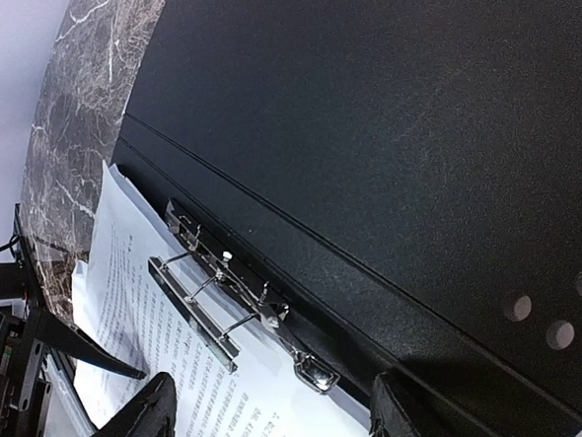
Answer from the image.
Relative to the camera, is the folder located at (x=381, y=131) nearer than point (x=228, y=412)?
yes
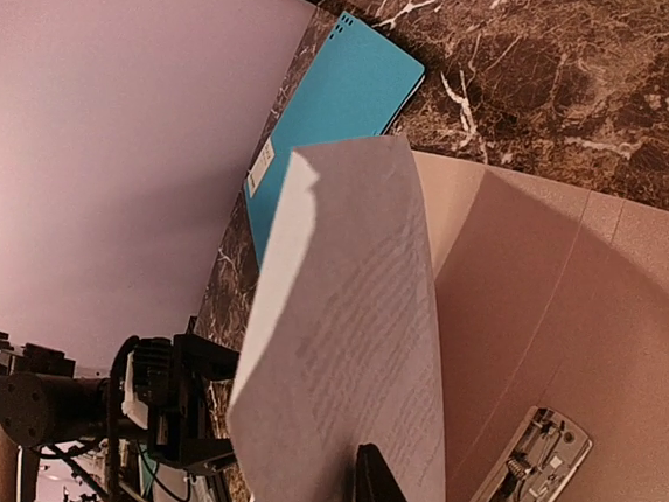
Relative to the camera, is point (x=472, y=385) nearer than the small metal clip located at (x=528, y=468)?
no
